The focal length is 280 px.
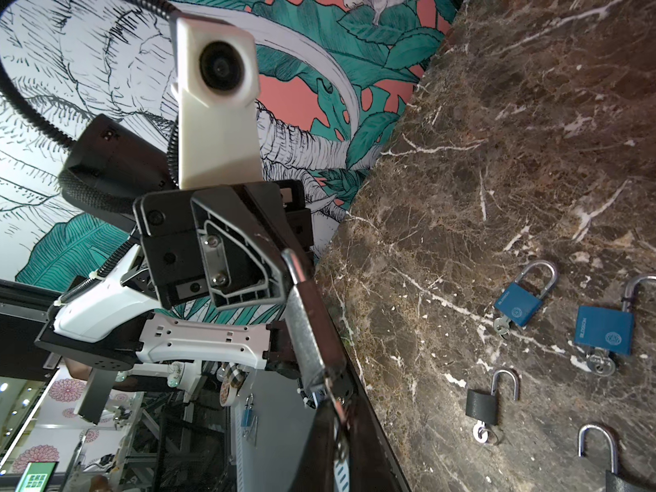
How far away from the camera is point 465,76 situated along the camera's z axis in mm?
524

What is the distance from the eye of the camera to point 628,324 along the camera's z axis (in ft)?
0.740

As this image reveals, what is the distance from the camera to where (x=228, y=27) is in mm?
133

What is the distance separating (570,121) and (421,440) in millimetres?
426

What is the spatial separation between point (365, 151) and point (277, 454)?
719mm

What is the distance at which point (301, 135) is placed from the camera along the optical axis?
0.674 meters

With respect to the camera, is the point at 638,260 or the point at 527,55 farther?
the point at 527,55

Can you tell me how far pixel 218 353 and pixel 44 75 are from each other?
538 millimetres

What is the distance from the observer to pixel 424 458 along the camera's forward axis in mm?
341

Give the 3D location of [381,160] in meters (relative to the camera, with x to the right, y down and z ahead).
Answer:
(0.132, -0.194, 0.673)

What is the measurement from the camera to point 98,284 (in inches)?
12.87

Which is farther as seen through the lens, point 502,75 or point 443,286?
point 502,75

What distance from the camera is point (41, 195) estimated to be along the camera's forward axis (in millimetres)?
573

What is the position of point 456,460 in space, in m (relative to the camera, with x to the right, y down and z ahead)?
(0.152, 0.236, 0.309)

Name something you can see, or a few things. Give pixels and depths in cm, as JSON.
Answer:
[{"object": "key", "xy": [337, 405], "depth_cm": 8.1}]

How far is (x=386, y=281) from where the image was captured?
514 millimetres

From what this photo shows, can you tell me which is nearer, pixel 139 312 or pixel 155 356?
pixel 139 312

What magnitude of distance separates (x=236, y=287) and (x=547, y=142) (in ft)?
1.365
